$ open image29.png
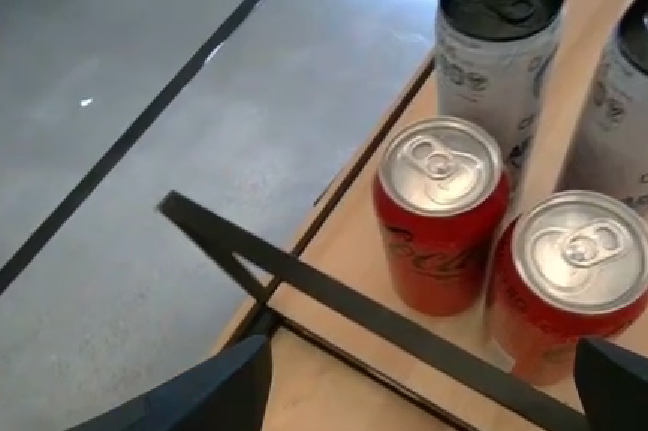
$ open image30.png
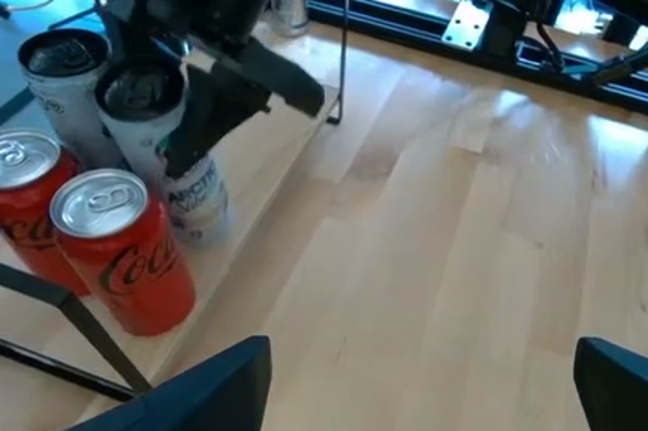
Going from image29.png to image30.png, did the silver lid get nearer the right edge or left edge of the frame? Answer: Left edge.
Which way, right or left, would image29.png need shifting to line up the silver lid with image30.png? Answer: Left.
